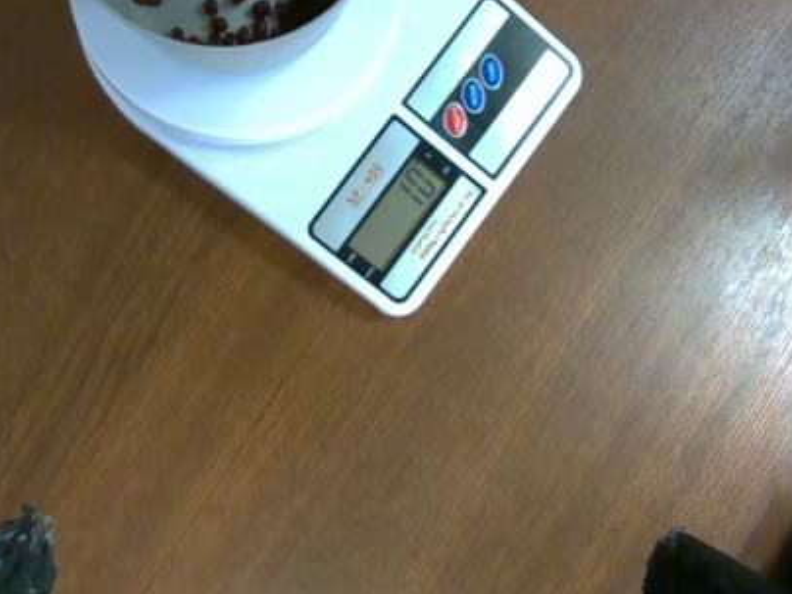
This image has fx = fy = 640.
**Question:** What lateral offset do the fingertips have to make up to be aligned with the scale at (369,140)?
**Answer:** right 0.5 cm

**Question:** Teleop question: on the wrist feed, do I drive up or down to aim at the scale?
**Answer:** up

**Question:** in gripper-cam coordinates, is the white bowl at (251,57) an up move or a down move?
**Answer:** up

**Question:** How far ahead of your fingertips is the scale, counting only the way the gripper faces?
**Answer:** 22.6 cm

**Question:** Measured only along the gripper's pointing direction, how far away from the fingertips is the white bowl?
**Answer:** 18.4 cm

